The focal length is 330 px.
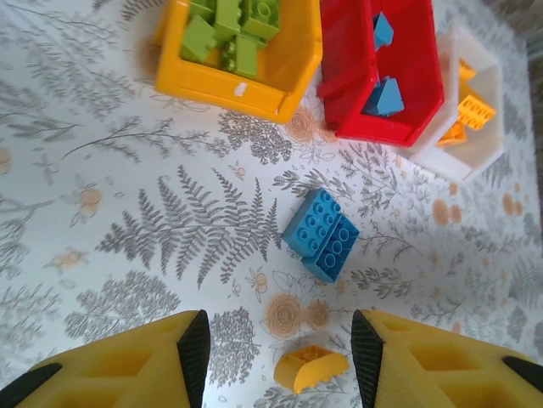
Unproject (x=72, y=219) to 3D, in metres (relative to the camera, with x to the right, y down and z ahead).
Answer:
(-0.141, 0.011, 0.229)

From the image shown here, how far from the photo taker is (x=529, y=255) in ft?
1.990

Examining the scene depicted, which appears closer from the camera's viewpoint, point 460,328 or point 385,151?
point 385,151

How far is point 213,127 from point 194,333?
0.790ft

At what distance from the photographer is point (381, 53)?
1.392 ft

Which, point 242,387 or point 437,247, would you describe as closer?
point 242,387

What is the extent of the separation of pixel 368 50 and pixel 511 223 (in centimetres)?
47.0

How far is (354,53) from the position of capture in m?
0.326

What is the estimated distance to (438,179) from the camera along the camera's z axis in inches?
18.77

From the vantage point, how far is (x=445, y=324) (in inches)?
17.37

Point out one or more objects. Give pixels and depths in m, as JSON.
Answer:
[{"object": "blue lego", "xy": [321, 234], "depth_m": 0.322}, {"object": "curved orange lego", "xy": [309, 368], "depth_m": 0.281}]

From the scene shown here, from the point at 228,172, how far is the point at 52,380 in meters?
0.248

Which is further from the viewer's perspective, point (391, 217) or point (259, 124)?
point (391, 217)

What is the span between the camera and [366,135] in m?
0.356

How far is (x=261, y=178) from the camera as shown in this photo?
0.316m

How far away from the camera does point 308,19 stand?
275mm

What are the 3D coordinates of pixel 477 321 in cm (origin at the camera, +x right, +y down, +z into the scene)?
(30.1, 17.3, 48.5)

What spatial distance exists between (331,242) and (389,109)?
0.572ft
